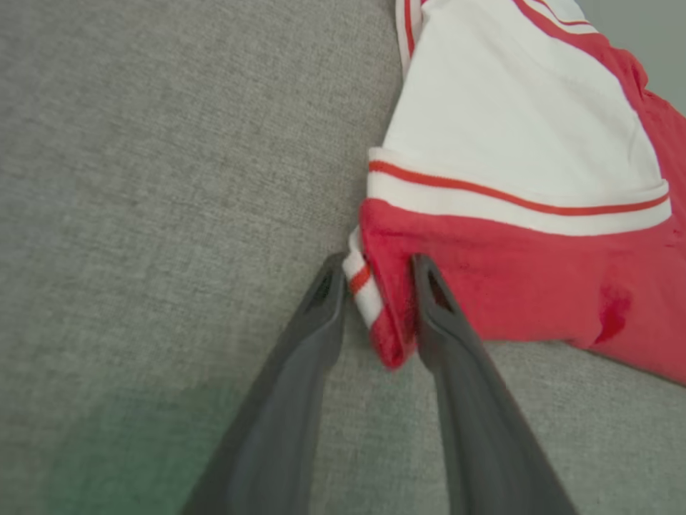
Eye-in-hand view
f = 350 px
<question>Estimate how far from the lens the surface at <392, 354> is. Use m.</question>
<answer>Approximately 0.098 metres</answer>
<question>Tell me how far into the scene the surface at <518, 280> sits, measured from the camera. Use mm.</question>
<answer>Approximately 118 millimetres</answer>
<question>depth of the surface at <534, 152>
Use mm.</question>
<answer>Approximately 140 millimetres</answer>
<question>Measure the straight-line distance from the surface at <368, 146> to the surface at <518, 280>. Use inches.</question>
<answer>Approximately 2.8 inches</answer>
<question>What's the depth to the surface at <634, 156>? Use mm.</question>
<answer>Approximately 153 millimetres</answer>
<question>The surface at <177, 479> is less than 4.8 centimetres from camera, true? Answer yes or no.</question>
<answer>No</answer>
